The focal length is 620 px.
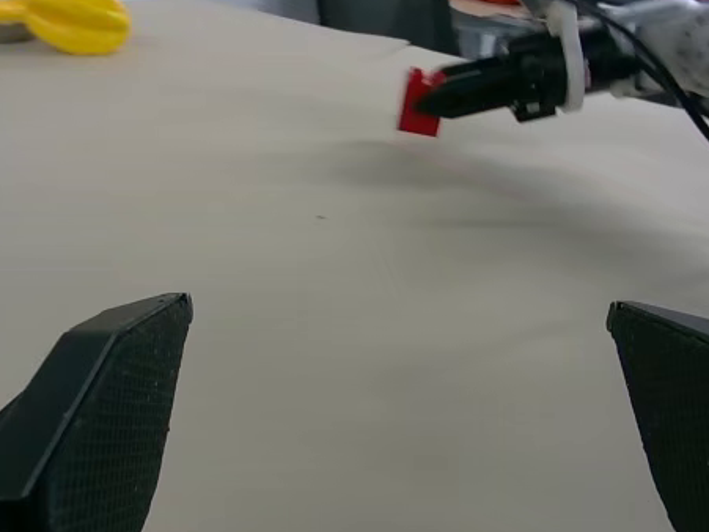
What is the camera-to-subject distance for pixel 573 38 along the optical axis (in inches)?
15.57

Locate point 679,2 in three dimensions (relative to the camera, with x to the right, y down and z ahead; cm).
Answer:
(21.1, -17.1, 40.0)

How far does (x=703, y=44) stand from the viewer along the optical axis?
37.9 cm

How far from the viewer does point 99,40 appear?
63.6 centimetres

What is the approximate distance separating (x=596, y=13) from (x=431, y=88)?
0.117 m

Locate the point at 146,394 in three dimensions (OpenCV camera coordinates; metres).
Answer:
(-0.027, 0.017, 0.082)

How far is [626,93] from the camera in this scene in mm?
425

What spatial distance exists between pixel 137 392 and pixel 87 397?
1.3 cm

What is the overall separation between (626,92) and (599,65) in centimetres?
3.1

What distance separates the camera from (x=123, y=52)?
2.177 feet

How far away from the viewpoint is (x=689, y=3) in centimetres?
39.6

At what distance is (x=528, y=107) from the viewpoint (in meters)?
0.429

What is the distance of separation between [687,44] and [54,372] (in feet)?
1.396

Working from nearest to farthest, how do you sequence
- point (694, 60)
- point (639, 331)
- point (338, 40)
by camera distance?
point (639, 331) < point (694, 60) < point (338, 40)

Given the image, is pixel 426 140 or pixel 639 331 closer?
pixel 639 331

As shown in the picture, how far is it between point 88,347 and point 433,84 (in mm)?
407

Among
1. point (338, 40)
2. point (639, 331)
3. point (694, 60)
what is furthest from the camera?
point (338, 40)

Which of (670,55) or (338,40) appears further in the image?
(338,40)

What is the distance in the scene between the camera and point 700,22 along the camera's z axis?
38.1cm

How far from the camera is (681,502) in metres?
0.078

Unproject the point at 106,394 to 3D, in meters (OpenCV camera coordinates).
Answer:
(-0.028, 0.014, 0.069)

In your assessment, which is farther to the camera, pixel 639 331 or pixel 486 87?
pixel 486 87
